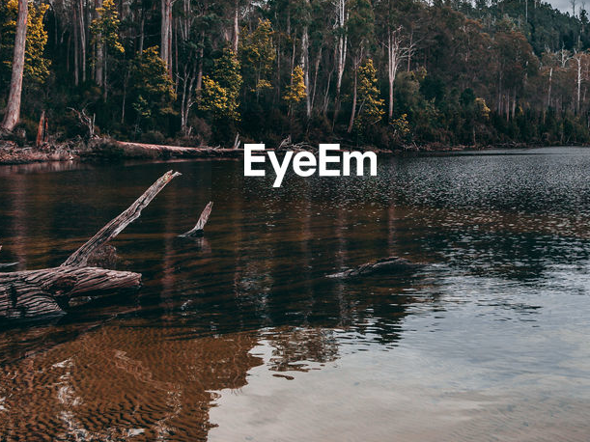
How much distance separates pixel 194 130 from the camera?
2539 inches

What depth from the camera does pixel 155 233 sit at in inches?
771

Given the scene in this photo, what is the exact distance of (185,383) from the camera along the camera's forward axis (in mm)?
7949

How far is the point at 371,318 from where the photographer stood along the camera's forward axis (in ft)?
35.0

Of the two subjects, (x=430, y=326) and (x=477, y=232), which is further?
(x=477, y=232)

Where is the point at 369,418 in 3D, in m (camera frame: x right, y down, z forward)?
(0.77, 1.97, 6.82)

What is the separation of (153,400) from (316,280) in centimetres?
632

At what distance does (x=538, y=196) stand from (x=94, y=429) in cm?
2694

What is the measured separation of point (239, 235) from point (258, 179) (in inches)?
857

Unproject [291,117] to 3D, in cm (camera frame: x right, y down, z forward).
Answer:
(-26, -1094, 6929)

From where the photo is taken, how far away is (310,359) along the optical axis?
8.75 m

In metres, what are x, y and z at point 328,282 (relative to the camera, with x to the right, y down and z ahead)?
(0.71, 1.19, 13.29)

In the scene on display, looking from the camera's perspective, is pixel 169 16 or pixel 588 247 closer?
pixel 588 247

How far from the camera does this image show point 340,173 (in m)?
49.0

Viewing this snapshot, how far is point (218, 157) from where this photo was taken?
6169cm

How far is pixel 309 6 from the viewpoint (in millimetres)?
72524

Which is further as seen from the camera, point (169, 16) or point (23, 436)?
point (169, 16)

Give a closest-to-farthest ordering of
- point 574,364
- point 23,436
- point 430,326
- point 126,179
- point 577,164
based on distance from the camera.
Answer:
point 23,436, point 574,364, point 430,326, point 126,179, point 577,164

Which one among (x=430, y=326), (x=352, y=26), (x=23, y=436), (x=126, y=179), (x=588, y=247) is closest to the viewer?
(x=23, y=436)

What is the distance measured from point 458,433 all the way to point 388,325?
3933mm

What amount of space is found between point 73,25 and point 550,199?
60046mm

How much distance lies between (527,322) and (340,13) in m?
70.8

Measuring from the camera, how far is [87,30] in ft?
267
